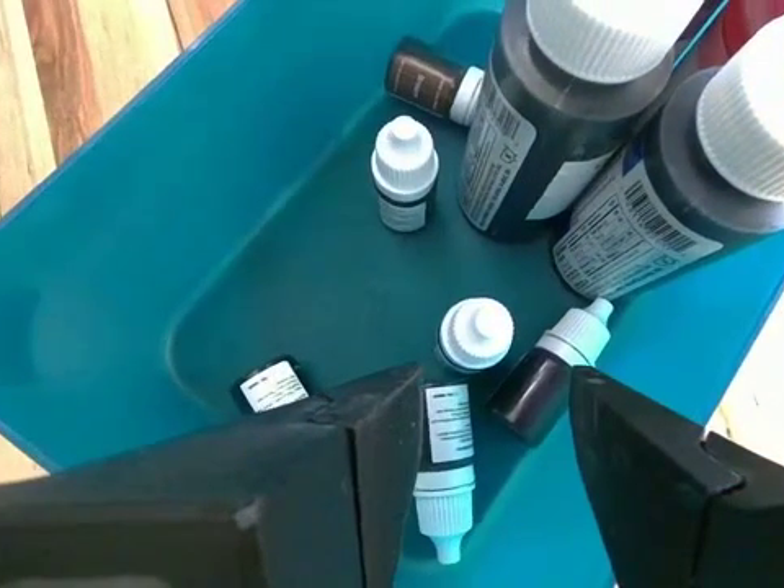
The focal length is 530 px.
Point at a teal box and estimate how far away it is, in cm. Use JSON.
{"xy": [198, 255], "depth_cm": 15.0}
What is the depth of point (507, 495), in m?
0.15
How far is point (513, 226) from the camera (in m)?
0.15
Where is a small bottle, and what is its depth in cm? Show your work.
Location: (531, 397)
Edge pixels: (510, 428), (603, 300)
Span in pixels = √((603 − 510)² + (428 − 300)²) = 158 px
Actual span ≈ 4.6 cm
Distance from the camera = focal length × actual span / span in pixels = 530 × 4.6 / 158 = 15.4 cm
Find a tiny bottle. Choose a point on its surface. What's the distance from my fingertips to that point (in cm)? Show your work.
Where the fingertips would meet: at (504, 384), depth ≈ 10.9 cm
Tiny bottle: at (430, 82), depth ≈ 16.2 cm
Forward = object depth − fingertip depth = 16.2 − 10.9 = 5.3 cm
Right of the fingertips ≈ -1.8 cm
Down from the fingertips ≈ -8.4 cm
Total distance = √(forward² + right² + down²) = √(5.3² + (-1.8)² + (-8.4)²) = 10.1 cm
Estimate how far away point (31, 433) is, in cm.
9.4
